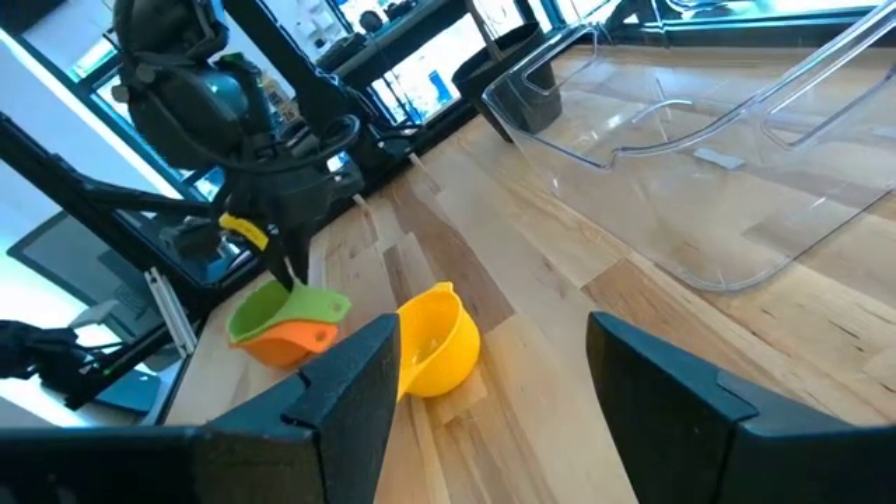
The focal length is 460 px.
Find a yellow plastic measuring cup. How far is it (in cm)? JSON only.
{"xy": [424, 377], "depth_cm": 28.8}
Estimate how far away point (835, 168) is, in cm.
26.5
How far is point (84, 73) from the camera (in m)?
2.811
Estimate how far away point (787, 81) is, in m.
0.181
